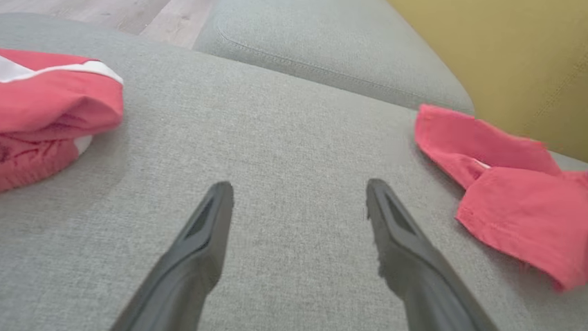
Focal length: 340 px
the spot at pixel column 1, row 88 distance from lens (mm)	176
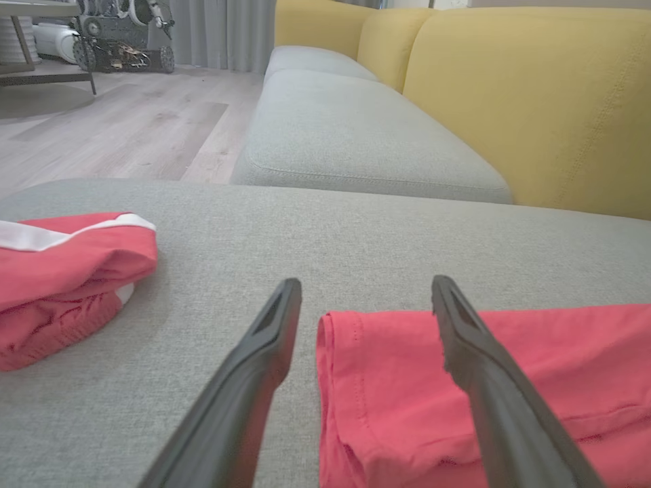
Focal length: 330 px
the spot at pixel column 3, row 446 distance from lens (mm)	161
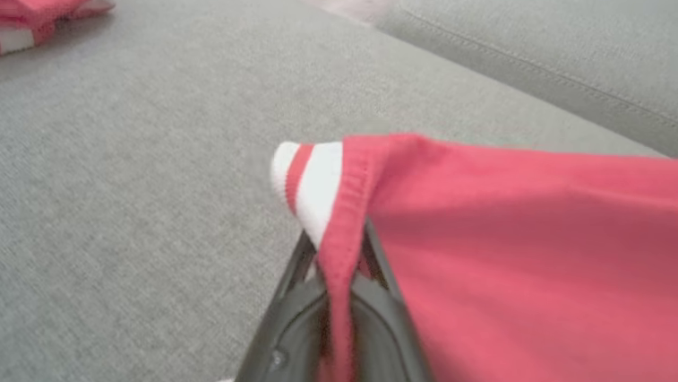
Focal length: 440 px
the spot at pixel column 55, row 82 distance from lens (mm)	241
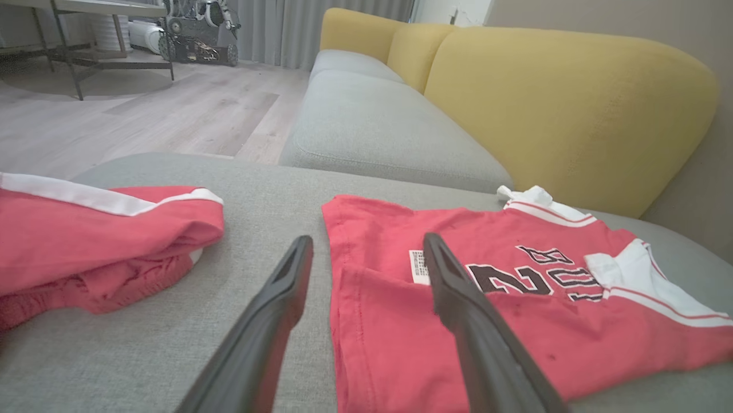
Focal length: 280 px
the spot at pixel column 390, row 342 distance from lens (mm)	196
